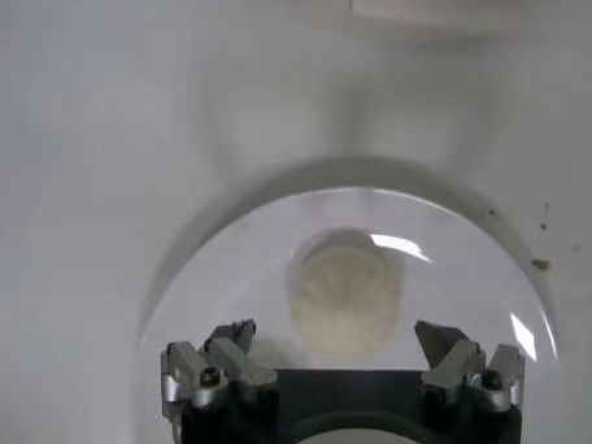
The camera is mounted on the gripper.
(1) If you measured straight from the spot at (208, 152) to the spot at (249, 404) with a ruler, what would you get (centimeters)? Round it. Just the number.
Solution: 22
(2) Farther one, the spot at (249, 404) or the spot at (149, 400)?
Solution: spot at (149, 400)
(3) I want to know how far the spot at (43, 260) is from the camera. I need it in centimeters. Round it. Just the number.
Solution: 33
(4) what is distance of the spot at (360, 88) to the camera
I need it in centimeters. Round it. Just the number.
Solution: 33
